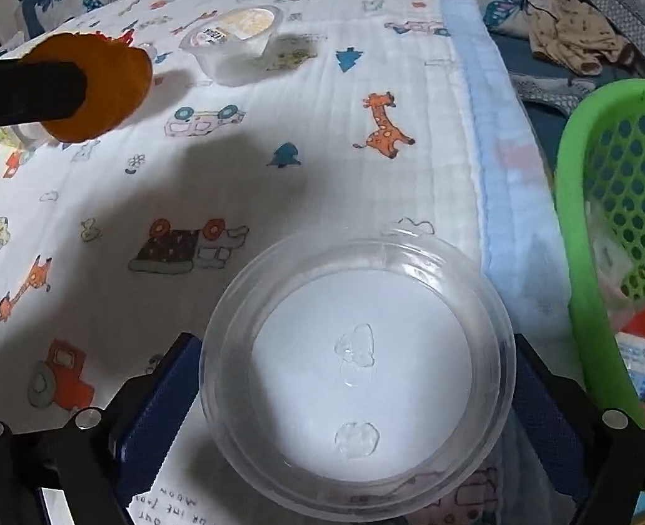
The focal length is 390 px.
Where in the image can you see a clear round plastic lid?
[358, 378]

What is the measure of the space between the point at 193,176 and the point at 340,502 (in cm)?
16.0

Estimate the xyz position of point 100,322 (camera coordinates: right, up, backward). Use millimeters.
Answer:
(-97, -28, -148)

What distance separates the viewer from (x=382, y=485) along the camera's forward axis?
0.10 metres

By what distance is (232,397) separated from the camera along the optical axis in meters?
0.12

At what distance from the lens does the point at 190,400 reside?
0.350ft

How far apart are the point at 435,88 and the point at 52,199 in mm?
245

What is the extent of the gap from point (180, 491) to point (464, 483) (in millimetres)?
92

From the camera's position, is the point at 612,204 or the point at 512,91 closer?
the point at 512,91

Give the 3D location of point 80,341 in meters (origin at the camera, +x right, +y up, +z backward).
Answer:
(-0.107, -0.037, -0.144)

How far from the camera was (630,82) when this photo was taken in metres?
0.16

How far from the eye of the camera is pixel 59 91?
0.306 feet

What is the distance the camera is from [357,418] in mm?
113

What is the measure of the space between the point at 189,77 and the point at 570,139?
24.8 centimetres

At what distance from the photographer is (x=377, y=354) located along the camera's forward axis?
122 millimetres

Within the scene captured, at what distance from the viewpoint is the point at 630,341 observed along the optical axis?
21.4cm

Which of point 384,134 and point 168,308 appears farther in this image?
point 384,134

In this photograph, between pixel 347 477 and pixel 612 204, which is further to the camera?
pixel 612 204
